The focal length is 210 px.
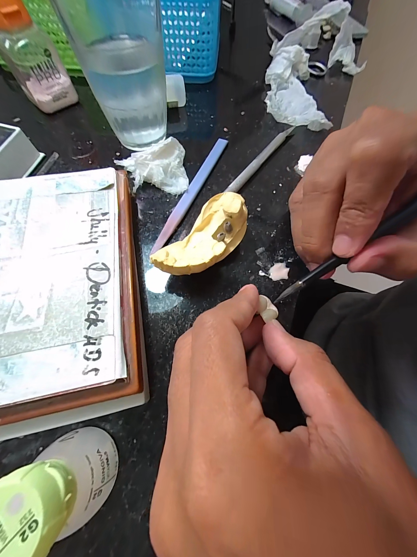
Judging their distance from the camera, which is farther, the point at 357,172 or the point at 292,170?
the point at 292,170

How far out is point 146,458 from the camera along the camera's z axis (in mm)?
99

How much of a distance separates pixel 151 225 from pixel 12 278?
0.087m

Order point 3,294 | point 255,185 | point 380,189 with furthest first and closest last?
1. point 255,185
2. point 3,294
3. point 380,189

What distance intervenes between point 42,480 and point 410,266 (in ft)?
0.546

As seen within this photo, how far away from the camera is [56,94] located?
0.670ft

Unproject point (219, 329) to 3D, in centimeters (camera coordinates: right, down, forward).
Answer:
(0.4, 1.8, 7.3)

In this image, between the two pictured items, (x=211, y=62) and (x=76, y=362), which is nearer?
(x=76, y=362)

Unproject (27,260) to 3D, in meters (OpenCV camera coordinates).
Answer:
(-0.102, -0.010, 0.117)

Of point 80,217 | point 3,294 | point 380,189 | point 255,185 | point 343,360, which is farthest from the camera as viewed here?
point 343,360

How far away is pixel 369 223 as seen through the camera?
0.091 m

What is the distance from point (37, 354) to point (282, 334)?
4.49 inches

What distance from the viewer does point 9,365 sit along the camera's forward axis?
0.303 ft

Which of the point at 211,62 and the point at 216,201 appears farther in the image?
the point at 211,62

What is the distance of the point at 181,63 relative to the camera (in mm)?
228

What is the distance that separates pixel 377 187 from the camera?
84 mm

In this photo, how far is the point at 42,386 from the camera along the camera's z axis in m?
0.089

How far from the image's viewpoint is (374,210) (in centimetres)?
8.9

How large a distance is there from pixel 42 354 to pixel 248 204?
161mm

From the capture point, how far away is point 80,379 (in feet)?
0.296

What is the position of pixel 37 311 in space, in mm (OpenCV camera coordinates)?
(-86, 16, 103)

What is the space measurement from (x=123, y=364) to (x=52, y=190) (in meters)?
0.127

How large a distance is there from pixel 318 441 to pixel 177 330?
82 mm
